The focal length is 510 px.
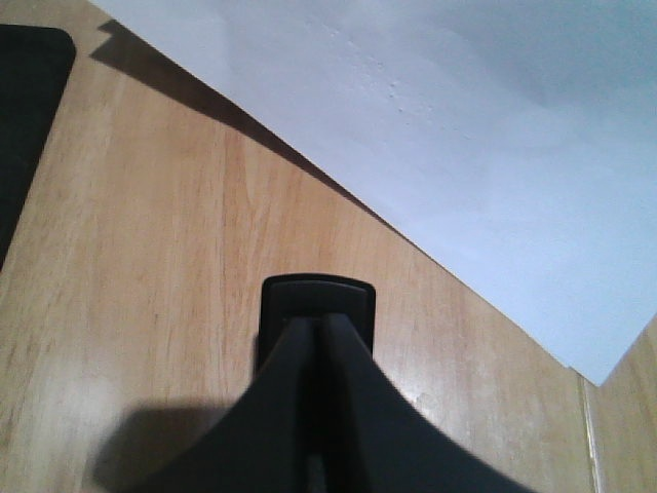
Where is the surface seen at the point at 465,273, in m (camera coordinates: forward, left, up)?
(0.226, -0.068, -0.021)

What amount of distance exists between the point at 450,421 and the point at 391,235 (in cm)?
8.2

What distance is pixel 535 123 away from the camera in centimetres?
22.4

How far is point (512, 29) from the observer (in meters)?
0.21

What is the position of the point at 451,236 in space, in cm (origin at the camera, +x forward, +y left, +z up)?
(23.0, -6.2, -0.4)

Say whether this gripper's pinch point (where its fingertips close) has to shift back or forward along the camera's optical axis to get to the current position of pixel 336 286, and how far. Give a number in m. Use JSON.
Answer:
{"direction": "forward", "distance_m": 0.023}

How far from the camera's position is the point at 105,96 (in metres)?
0.26

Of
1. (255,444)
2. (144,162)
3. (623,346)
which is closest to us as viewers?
(255,444)

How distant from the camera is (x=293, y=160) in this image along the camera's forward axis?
249mm

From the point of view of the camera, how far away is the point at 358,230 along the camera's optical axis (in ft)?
0.78

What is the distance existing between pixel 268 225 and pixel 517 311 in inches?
4.60

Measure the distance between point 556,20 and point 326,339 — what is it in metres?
0.17

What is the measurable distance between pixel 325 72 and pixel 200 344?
0.13 meters

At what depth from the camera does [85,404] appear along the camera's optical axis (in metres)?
0.21

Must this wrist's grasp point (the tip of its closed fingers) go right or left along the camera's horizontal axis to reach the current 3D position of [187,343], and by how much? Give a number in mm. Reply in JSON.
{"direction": "left", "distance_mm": 54}

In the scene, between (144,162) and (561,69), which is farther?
(144,162)

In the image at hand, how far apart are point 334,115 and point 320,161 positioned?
2.2cm

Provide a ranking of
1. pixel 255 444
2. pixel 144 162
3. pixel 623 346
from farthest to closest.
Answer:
pixel 144 162 → pixel 623 346 → pixel 255 444

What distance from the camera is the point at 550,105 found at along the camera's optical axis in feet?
0.73

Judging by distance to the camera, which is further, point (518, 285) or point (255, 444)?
point (518, 285)

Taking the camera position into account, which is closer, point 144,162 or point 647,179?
point 647,179

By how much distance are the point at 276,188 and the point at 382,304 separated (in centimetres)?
7.4

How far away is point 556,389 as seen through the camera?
20.8 cm

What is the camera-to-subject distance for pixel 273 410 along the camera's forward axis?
79mm

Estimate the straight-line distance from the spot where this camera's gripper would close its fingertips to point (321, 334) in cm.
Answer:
1.6

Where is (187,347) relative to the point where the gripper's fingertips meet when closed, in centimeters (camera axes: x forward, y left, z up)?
(9.8, 5.4, -2.1)

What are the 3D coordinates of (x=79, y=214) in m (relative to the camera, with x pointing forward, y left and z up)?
(0.240, 0.109, 0.006)
